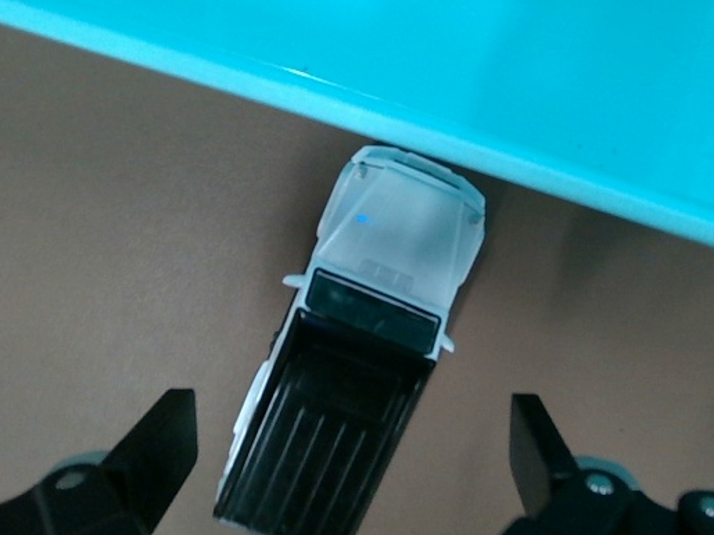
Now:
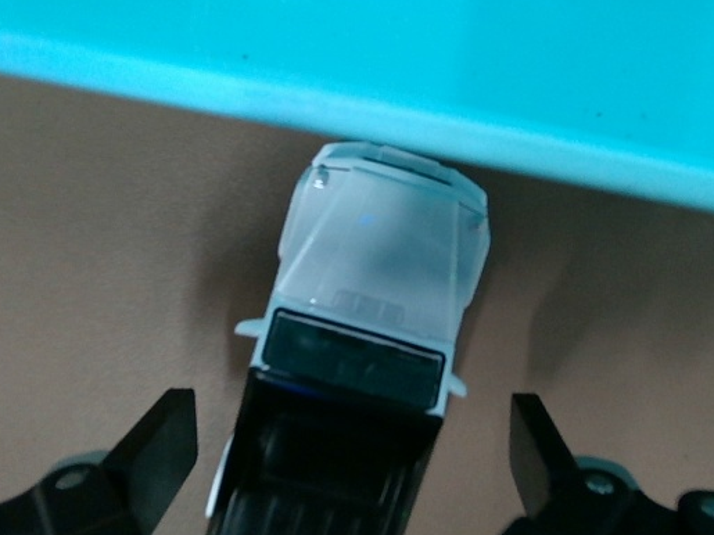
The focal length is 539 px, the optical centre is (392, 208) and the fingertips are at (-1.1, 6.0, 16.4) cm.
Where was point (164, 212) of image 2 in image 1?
[231, 182]
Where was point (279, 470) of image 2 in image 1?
[308, 387]
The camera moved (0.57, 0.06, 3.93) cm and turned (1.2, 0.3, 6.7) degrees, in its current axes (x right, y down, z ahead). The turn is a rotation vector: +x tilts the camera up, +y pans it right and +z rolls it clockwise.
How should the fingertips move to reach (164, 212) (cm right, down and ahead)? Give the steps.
Match in image 1: (231, 182)
Lens distortion: small
Corrected for the turn = (231, 182) rotated by (-1.2, -0.3, -6.7) degrees = (227, 212)
Parallax in x = 227 - 164 = 63 px
Pixels from centre = 227 - 392 = -165 px
Depth = (focal length * move right - pixels from centre * move ahead) / parallax = (539 * 0.57 - (-165) * 3.93) / 63 = (307.23 - (-648.45)) / 63 = 955.68 / 63 = 15.2 cm
Right of the camera = (x - centre x) * depth / focal length = (164 - 392) * 15.2 / 539 = -6.4 cm
Down from the camera = (y - centre y) * depth / focal length = (212 - 208) * 15.2 / 539 = 0.1 cm
From the fingertips = (right, down, depth) - fingertips = (-6.4, 0.1, 15.2) - (-1.1, 6.0, 16.4) = (-5.3, -5.9, -1.2) cm
Between the fingers? no
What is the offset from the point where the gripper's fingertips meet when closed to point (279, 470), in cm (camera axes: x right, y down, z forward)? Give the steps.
Match in image 1: (308, 387)
Lens distortion: small
Corrected for the turn = (308, 387) rotated by (-1.2, -0.3, -6.7) degrees = (327, 409)
Parallax in y = 409 - 470 = -61 px
Pixels from centre = 409 - 208 = 201 px
Depth = (focal length * move down - pixels from centre * move ahead) / parallax = (539 * 0.06 - 201 * 3.93) / (-61) = (32.34 - 789.93) / (-61) = -757.59 / (-61) = 12.4 cm
Right of the camera = (x - centre x) * depth / focal length = (279 - 392) * 12.4 / 539 = -2.6 cm
Down from the camera = (y - centre y) * depth / focal length = (470 - 208) * 12.4 / 539 = 6.0 cm
From the fingertips = (right, down, depth) - fingertips = (-2.6, 6.0, 12.4) - (-1.1, 6.0, 16.4) = (-1.5, 0.0, -4.0) cm
Between the fingers? maybe
